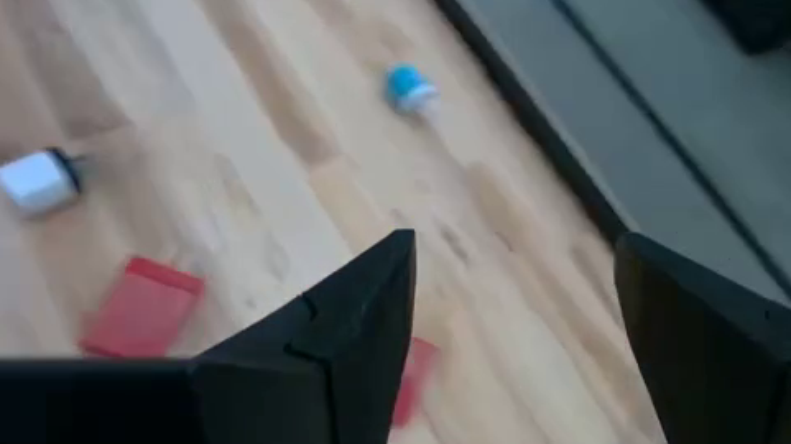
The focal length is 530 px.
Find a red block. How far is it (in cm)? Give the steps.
Position in the image: (143, 314)
Endpoints: (110, 295), (177, 334)
Apparent span = √((177 − 110)² + (334 − 295)²) = 78 px
Physical span ≈ 4.4 cm
Distance from the camera = focal length × physical span / apparent span = 530 × 4.4 / 78 = 29.9 cm
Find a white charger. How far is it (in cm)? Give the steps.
Position in the image: (37, 178)
Endpoints: (27, 155), (50, 209)
Apparent span = √((50 − 27)² + (209 − 155)²) = 59 px
Physical span ≈ 3.6 cm
Distance from the camera = focal length × physical span / apparent span = 530 × 3.6 / 59 = 32.3 cm
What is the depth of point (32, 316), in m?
0.309
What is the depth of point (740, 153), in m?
2.364
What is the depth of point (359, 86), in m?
0.489
